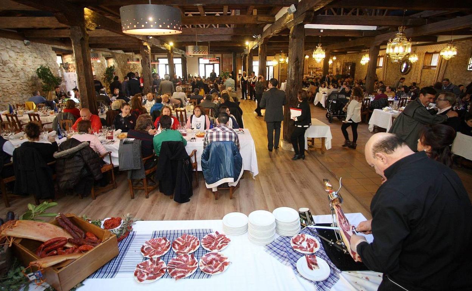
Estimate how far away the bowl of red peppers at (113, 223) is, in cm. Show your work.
Edges: (102, 223), (121, 223)
Real span ~ 13.6 cm
Span in the image = 121 - 102 = 19 px
Focal length ~ 260 px
Depth = focal length * real span / span in the image = 260 * 13.6 / 19 = 186.1 cm
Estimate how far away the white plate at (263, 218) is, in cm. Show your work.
Edges: (248, 218), (275, 218)
Real span ~ 18.1 cm
Span in the image = 275 - 248 = 27 px
Depth = focal length * real span / span in the image = 260 * 18.1 / 27 = 174.3 cm
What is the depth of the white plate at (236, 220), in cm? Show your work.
Edges: (222, 219), (247, 219)
Real span ~ 18.0 cm
Span in the image = 247 - 222 = 25 px
Depth = focal length * real span / span in the image = 260 * 18.0 / 25 = 187.2 cm
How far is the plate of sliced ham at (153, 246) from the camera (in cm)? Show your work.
Edges: (140, 249), (170, 246)
Real span ~ 19.2 cm
Span in the image = sqrt((170 - 140)**2 + (249 - 246)**2) = 30 px
Depth = focal length * real span / span in the image = 260 * 19.2 / 30 = 166.4 cm
